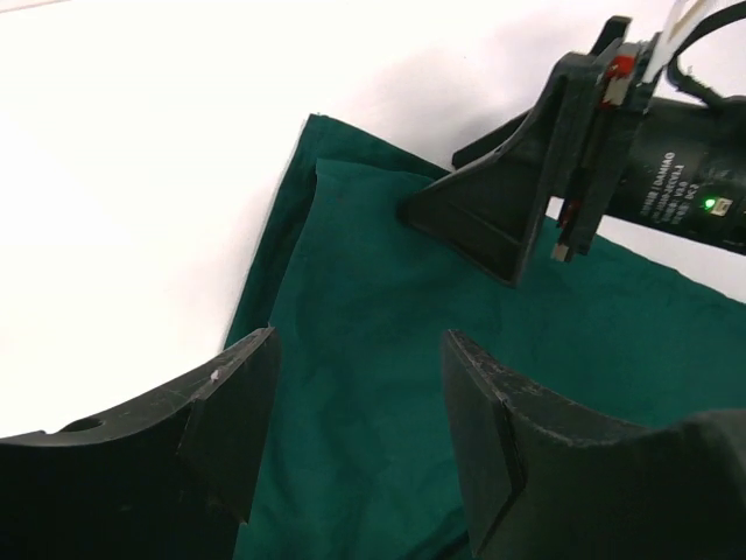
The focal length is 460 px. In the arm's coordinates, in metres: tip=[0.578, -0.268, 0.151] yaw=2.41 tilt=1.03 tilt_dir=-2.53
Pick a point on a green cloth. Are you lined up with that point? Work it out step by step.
Green cloth: at (361, 292)
Spot straight below the gripper: (291, 334)
Error right in the picture ≈ 0.042 m
Error up in the picture ≈ 0.025 m
Picture right, in the arm's axes = (cos(yaw), sin(yaw)) = (cos(2.41), sin(2.41)) = (-0.744, 0.668)
Picture up, in the arm's axes = (-sin(yaw), cos(yaw)) = (-0.668, -0.744)
Move = error right × picture right + error up × picture up = 0.042 × (-0.744, 0.668) + 0.025 × (-0.668, -0.744) = (-0.048, 0.009) m
Goal = tip + move = (0.578, -0.268) + (-0.048, 0.009) = (0.530, -0.259) m
Length of the move = √((-0.048)² + 0.009²) = 0.049 m
Lined up (within 0.02 m)? 0.049 ≥ 0.02, so no
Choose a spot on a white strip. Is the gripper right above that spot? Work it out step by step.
White strip: at (682, 22)
Spot straight below the gripper: (291, 334)
Error right in the picture ≈ 0.115 m
Error up in the picture ≈ 0.115 m
Picture right, in the arm's axes = (cos(yaw), sin(yaw)) = (cos(2.41), sin(2.41)) = (-0.744, 0.668)
Picture up, in the arm's axes = (-sin(yaw), cos(yaw)) = (-0.668, -0.744)
Move = error right × picture right + error up × picture up = 0.115 × (-0.744, 0.668) + 0.115 × (-0.668, -0.744) = (-0.162, -0.009) m
Goal = tip + move = (0.578, -0.268) + (-0.162, -0.009) = (0.416, -0.277) m
Length of the move = √((-0.162)² + (-0.009)²) = 0.162 m
Lined up (within 0.02 m)? 0.162 ≥ 0.02, so no
